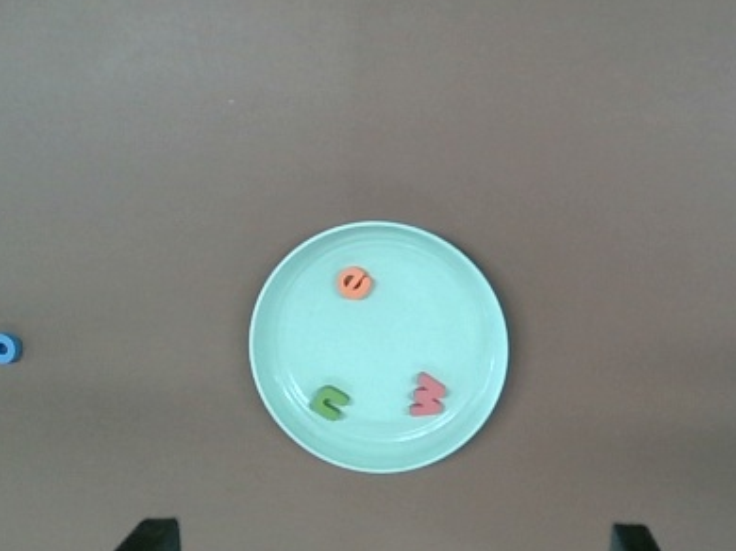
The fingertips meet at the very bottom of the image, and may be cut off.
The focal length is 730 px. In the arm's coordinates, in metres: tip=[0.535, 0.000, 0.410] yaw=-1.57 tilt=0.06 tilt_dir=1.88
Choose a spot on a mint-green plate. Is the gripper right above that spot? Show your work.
Mint-green plate: pixel (431, 317)
Spot straight below the gripper: (459, 282)
Offset right in the image: about -0.023 m
Offset up in the image: about -0.029 m
Image right, in the arm's axes = (cos(yaw), sin(yaw)) = (cos(-1.57), sin(-1.57)) = (0.001, -1.000)
Image up, in the arm's axes = (-sin(yaw), cos(yaw)) = (1.000, 0.001)
Move = offset right * image right + offset up * image up = -0.023 * (0.001, -1.000) + (-0.029) * (1.000, 0.001) = (-0.029, 0.023) m
New position = tip + move = (0.535, 0.000) + (-0.029, 0.023) = (0.506, 0.023) m
Distance to move = sqrt((-0.029)^2 + 0.023^2) = 0.037 m
Lined up (within 0.02 m)? 0.037 >= 0.02, so no
